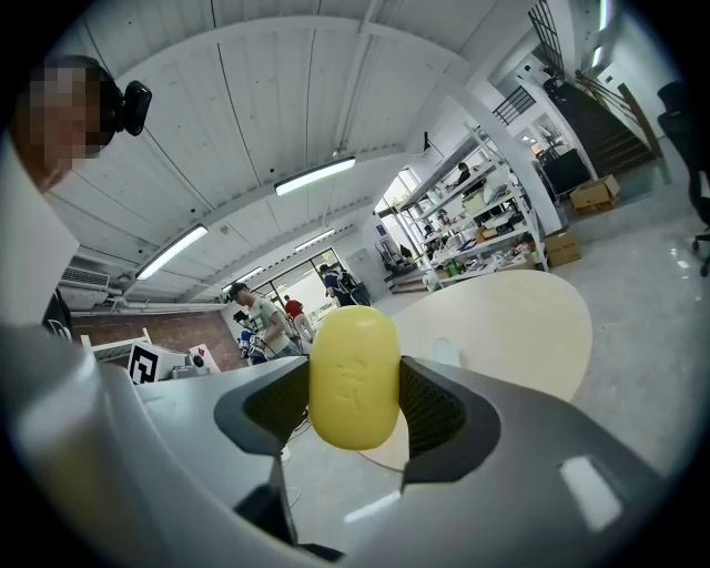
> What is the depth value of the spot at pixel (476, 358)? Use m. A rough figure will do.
0.4 meters
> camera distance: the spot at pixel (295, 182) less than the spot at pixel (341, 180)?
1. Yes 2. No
1. Yes
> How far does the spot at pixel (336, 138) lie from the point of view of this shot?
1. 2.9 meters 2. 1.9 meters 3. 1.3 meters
2. 1.9 meters
